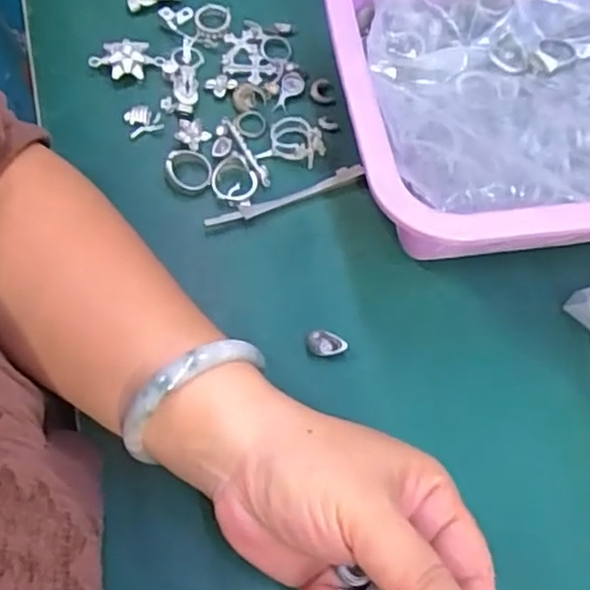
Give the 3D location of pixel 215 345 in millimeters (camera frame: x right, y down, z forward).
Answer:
(-32, 20, 272)

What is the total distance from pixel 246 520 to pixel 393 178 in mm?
161

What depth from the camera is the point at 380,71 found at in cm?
36.5

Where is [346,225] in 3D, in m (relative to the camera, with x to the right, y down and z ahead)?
(0.028, -0.039, 0.388)

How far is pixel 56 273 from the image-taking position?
0.921ft

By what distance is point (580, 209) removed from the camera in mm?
304

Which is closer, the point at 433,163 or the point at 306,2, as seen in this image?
the point at 433,163

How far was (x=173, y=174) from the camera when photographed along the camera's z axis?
38.8 centimetres

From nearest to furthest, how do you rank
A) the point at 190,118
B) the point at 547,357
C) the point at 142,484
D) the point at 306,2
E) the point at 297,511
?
the point at 297,511 → the point at 142,484 → the point at 547,357 → the point at 190,118 → the point at 306,2

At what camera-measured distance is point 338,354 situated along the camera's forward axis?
1.151 feet

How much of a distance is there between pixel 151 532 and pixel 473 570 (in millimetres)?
148

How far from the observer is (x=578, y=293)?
36.2 cm

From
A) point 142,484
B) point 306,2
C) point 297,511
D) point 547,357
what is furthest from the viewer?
point 306,2

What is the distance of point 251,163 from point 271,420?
0.191 metres

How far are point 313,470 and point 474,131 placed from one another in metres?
0.211

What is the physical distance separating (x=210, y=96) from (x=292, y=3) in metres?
0.087

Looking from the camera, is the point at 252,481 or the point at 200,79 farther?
the point at 200,79

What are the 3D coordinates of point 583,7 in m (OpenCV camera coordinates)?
(0.162, -0.162, 0.407)

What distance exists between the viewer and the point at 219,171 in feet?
1.283

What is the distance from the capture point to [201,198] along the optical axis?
0.390 meters

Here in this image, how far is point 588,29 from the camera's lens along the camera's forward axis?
406mm

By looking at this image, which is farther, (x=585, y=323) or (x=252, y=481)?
(x=585, y=323)

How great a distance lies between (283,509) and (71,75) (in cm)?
31.5
